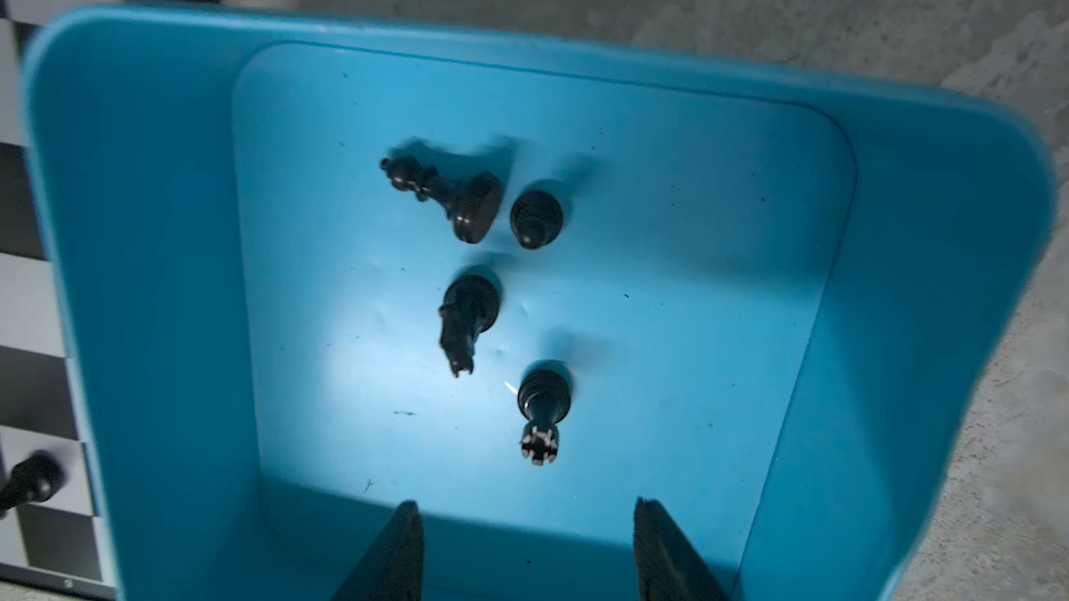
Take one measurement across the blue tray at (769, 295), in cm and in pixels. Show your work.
Real size ≈ 18.0 cm
Edge pixels: (67, 341), (996, 341)
Size in pixels = 996 − 67 = 929 px
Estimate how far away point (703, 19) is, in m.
0.121
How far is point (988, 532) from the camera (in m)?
0.156
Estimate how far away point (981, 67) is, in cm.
11.9
